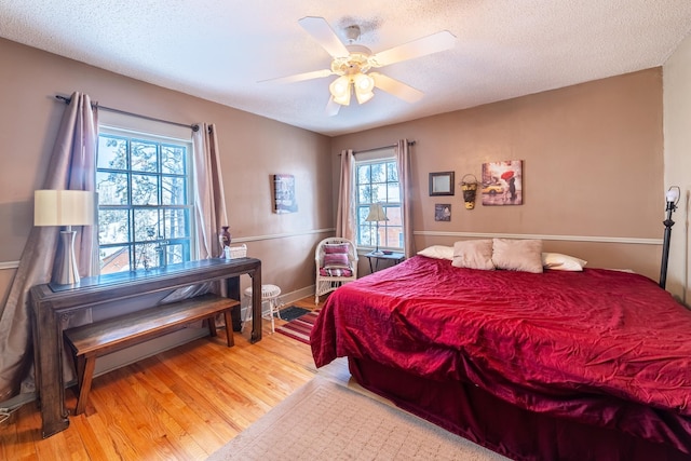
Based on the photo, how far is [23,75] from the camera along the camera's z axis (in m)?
2.05

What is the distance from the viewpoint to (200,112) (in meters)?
3.06

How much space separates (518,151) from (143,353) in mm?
4172

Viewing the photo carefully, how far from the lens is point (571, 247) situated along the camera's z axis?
2996 mm

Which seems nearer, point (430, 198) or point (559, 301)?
point (559, 301)

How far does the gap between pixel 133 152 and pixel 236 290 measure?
1.60m

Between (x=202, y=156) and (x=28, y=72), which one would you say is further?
(x=202, y=156)

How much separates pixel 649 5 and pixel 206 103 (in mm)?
3525

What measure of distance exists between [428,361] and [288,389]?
107cm

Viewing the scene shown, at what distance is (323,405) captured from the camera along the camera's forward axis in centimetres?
195

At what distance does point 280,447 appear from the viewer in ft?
5.31

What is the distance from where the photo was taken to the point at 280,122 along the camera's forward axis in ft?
12.8

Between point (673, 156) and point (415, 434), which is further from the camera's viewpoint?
point (673, 156)

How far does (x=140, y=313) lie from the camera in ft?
8.02

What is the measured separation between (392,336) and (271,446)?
0.90 meters

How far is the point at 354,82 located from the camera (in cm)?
192

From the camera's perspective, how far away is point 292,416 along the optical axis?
6.09 ft

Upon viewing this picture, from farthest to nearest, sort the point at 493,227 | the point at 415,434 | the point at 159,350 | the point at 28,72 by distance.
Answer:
the point at 493,227 → the point at 159,350 → the point at 28,72 → the point at 415,434

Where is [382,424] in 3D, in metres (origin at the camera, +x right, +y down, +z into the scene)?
(0.22, 1.16, 1.76)

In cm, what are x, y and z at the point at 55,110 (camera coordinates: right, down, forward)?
(-214, -89, 219)

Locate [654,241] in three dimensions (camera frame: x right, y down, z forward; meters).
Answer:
(2.73, 0.10, 2.61)

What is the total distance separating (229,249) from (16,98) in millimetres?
1815

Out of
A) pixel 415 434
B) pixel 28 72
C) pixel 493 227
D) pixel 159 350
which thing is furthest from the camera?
pixel 493 227
